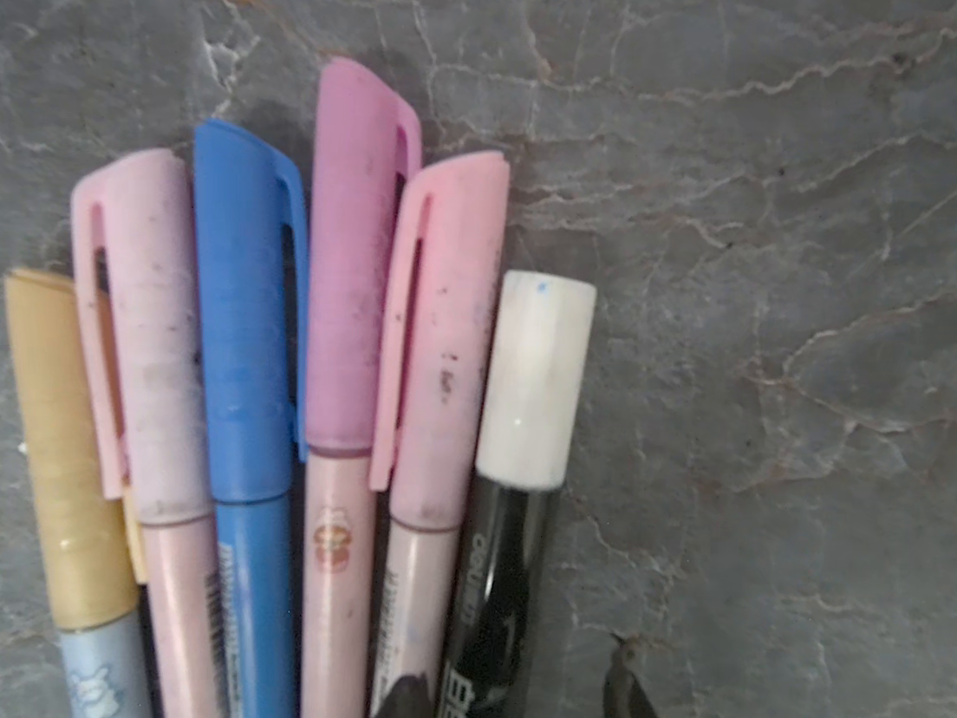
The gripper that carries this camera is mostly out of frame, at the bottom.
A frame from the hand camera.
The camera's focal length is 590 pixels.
1. What is the Euclidean distance from the gripper fingertips to the pink pen at pixel [421, 562] (meters)? Digits only.
0.026
2. What is the Euclidean distance from the gripper fingertips to the black pen at pixel [491, 597] (meters)? Digits only.
0.017
